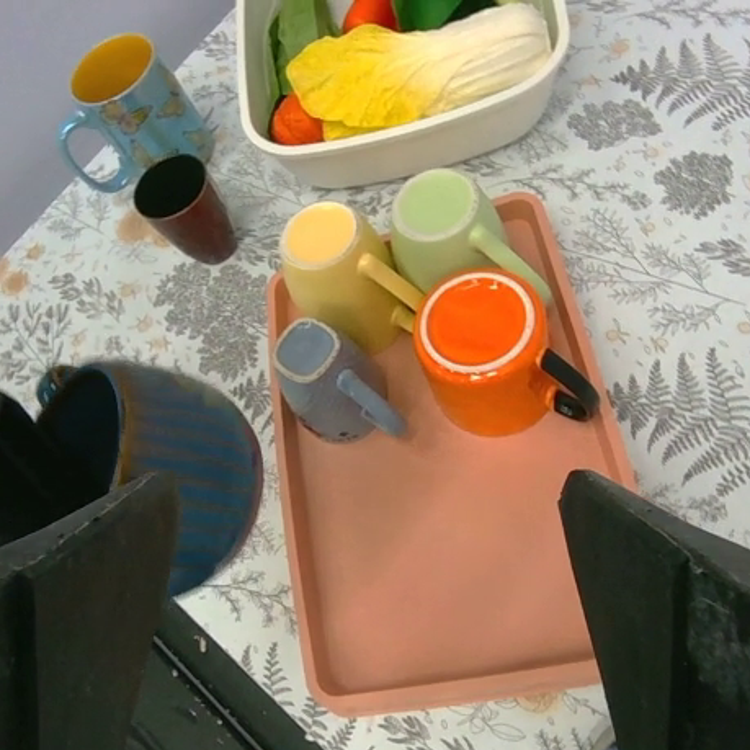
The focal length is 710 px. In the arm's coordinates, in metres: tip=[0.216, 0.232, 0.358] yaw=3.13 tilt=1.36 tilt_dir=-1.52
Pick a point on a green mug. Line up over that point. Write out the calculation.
Green mug: pixel (445, 219)
Going straight down, the gripper lands at: (525, 664)
Offset right in the picture ≈ -0.014 m
Offset up in the picture ≈ 0.254 m
Picture right, in the arm's axes = (cos(yaw), sin(yaw)) = (cos(3.13), sin(3.13)) = (-1.000, 0.012)
Picture up, in the arm's axes = (-sin(yaw), cos(yaw)) = (-0.012, -1.000)
Move = offset right × picture right + offset up × picture up = -0.014 × (-1.000, 0.012) + 0.254 × (-0.012, -1.000) = (0.011, -0.254) m
New position = tip + move = (0.216, 0.232) + (0.011, -0.254) = (0.227, -0.022) m
Length of the move = √(0.011² + (-0.254)²) = 0.254 m
Lined up before moving (within 0.02 m)? 0.254 ≥ 0.02, so no
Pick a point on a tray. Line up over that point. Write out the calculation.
Tray: pixel (430, 572)
Going straight down, the gripper lands at: (525, 664)
Offset right in the picture ≈ -0.056 m
Offset up in the picture ≈ 0.059 m
Picture right, in the arm's axes = (cos(yaw), sin(yaw)) = (cos(3.13), sin(3.13)) = (-1.000, 0.012)
Picture up, in the arm's axes = (-sin(yaw), cos(yaw)) = (-0.012, -1.000)
Move = offset right × picture right + offset up × picture up = -0.056 × (-1.000, 0.012) + 0.059 × (-0.012, -1.000) = (0.055, -0.060) m
New position = tip + move = (0.216, 0.232) + (0.055, -0.060) = (0.271, 0.172) m
Length of the move = √(0.055² + (-0.060)²) = 0.081 m
Lined up before moving (within 0.02 m)? 0.081 ≥ 0.02, so no
